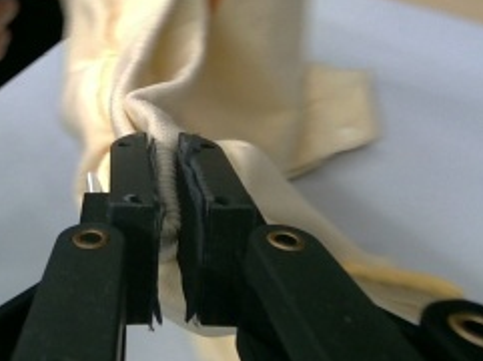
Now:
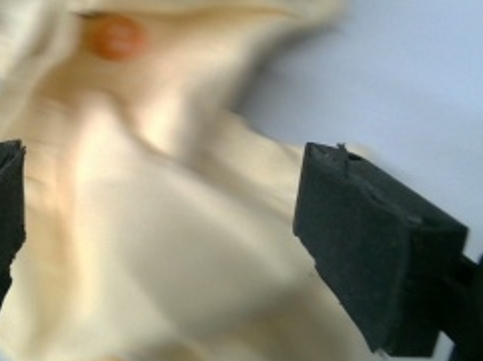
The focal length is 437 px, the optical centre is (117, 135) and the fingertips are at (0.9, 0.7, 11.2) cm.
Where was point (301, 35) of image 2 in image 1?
[344, 150]
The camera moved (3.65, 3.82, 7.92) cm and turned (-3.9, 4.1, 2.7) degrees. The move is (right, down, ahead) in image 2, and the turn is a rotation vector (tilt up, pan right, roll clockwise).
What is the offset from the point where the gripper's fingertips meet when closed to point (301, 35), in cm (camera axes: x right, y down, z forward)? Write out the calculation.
Same point in image 1: (344, 150)
Lens distortion: small
Without the rotation = (344, 150) rotated by (3.9, -4.1, -2.7) degrees = (306, 111)
Disparity in y = 111 - 35 = 76 px
Pixels from centre = 111 - 135 = -24 px
Depth = (focal length · move down - pixels from centre · move ahead) / disparity = (437 · 3.82 - (-24) · 7.92) / 76 = (1669.34 - (-190.08)) / 76 = 1859.42 / 76 = 24.5 cm
Right of the camera = (x - centre x) · depth / focal length = (301 - 117) · 24.5 / 437 = 10.3 cm
Down from the camera = (y - centre y) · depth / focal length = (35 - 135) · 24.5 / 437 = -5.6 cm
Offset = (right, down, depth) - fingertips = (10.3, -5.6, 24.5) - (0.9, 0.7, 11.2) = (9.4, -6.3, 13.3) cm
Between the fingers? no
